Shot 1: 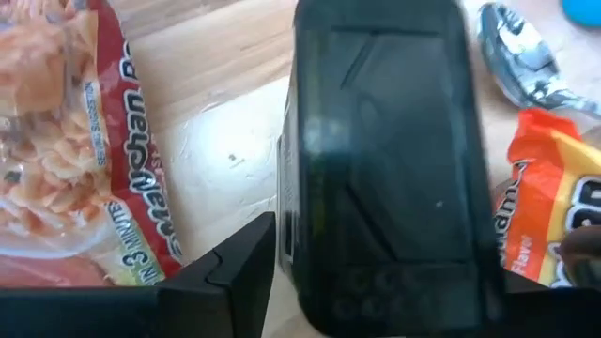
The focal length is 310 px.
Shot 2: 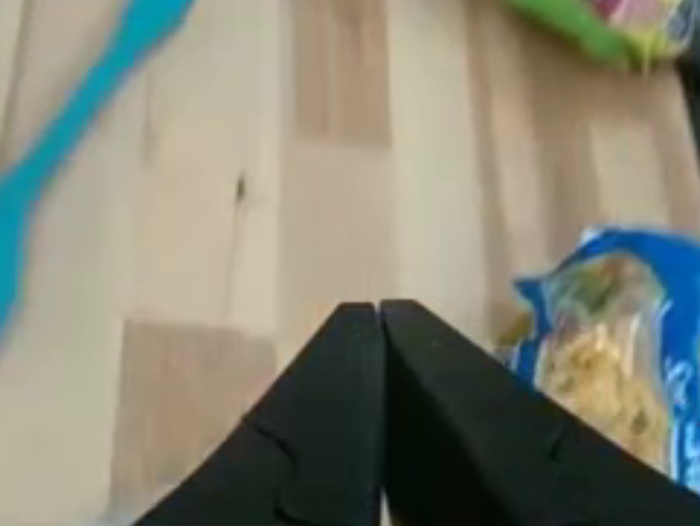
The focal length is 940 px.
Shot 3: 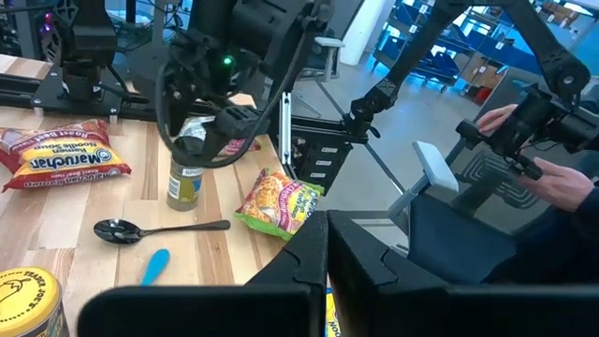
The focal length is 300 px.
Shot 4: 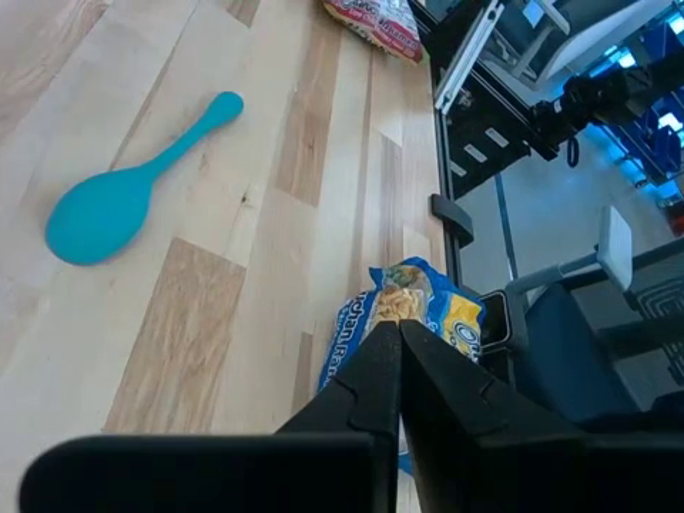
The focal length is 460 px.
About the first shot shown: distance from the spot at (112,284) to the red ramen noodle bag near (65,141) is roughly 4.1 cm
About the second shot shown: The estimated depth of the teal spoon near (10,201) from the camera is 25.9 cm.
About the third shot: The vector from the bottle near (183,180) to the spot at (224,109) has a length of 14.2 cm.
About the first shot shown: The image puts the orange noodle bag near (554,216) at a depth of 10.0 cm.
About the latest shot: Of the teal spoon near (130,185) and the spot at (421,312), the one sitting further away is the spot at (421,312).
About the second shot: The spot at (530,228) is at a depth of 34.7 cm.
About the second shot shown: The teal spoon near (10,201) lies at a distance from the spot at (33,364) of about 4.6 cm.
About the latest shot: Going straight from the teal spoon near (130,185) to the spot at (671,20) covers 451.0 cm.
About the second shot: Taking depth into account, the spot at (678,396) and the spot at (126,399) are 15.6 cm apart.
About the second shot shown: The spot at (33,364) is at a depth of 25.8 cm.
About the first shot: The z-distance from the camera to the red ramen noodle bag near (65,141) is 8.2 cm.
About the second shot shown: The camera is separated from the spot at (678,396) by 27.7 cm.
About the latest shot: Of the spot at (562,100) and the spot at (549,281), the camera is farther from the spot at (549,281).
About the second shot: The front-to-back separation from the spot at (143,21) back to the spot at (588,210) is 5.5 cm.
